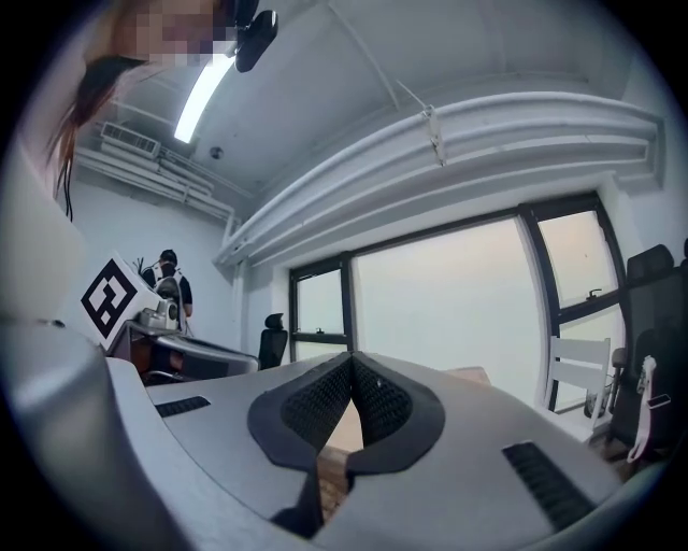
Which of point <340, 350> and point <286, 248> is the camera farther from? Reply in plain English.
Answer:
Of point <340, 350> and point <286, 248>, the one with the larger depth is point <286, 248>.
Estimate how far from the lens point <430, 292> is. I need it in m. Reply in plain English.
Answer:
Relative to the camera, point <430, 292> sits at a depth of 1.27 m.
How much farther from the viewer is point <286, 308> than point <382, 327> in m? Reply in plain English.
Answer:
The offset in depth of point <286, 308> relative to point <382, 327> is 0.55 m.
Say the depth of point <273, 323>. I need it in m. Reply in plain English.
Answer:
The z-distance from the camera to point <273, 323> is 1.64 m.
Point <246, 337> — depth in m? Reply in plain English.
Answer:
In this image, the depth of point <246, 337> is roughly 2.02 m.
how far apart point <273, 323> and point <430, 292>
I need it in m. Reply in plain English.
Answer:
The direct distance between point <273, 323> and point <430, 292> works out to 1.60 m.
